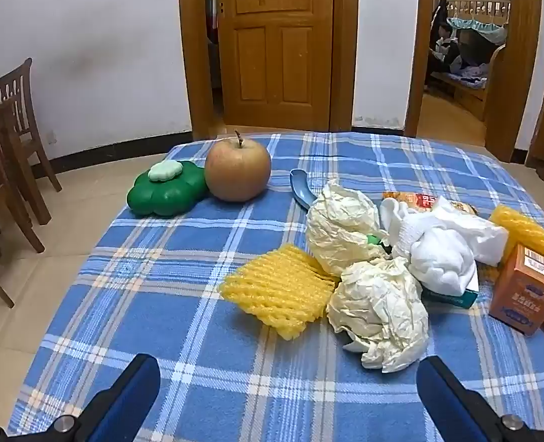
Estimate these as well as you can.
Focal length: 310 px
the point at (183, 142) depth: 1.9 m.
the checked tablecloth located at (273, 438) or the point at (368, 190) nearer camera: The checked tablecloth located at (273, 438).
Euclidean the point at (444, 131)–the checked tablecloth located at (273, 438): 2.7 m.
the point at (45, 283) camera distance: 1.0 m.
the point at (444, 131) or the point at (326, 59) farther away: The point at (444, 131).
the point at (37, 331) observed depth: 0.8 m.
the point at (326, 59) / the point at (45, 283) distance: 2.0 m.
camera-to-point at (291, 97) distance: 2.0 m.
